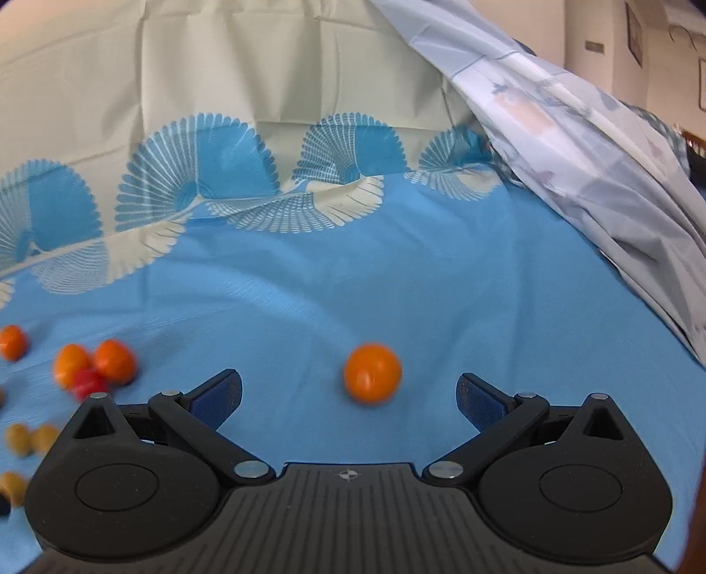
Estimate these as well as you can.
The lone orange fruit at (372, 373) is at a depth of 19 centimetres.
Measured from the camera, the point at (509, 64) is 42 centimetres away.
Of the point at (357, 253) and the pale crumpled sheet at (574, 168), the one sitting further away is the pale crumpled sheet at (574, 168).
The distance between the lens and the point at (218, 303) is 28 centimetres.
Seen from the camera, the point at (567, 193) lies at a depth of 46 centimetres.
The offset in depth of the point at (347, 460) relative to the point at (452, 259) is -18 centimetres.
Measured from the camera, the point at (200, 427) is 7 centimetres away.
